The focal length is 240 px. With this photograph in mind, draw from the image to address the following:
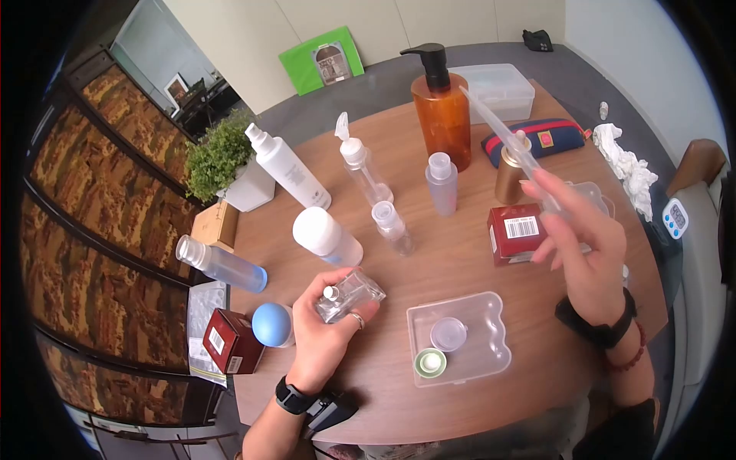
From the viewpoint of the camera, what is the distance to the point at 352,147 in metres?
0.246

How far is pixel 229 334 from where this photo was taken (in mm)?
260

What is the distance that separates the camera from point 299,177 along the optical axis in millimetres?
307

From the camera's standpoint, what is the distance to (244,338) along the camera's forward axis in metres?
0.311

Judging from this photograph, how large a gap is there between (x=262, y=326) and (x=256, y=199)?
0.268 m

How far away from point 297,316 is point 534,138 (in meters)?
0.405

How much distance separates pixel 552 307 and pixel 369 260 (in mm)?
256

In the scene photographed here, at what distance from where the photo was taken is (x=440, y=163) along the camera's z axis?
0.234 meters

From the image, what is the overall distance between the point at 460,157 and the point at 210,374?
0.606 metres

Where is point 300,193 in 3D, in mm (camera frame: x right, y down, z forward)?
(-111, -53, 324)

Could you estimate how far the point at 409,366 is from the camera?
9.54 inches

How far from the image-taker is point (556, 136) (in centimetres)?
26.6

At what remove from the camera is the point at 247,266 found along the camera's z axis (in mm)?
329

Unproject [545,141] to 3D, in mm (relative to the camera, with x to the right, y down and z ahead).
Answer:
(255, -135, 272)

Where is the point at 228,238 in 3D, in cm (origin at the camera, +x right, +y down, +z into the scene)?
(-31.0, 1.8, 42.0)

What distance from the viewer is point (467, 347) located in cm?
23.6
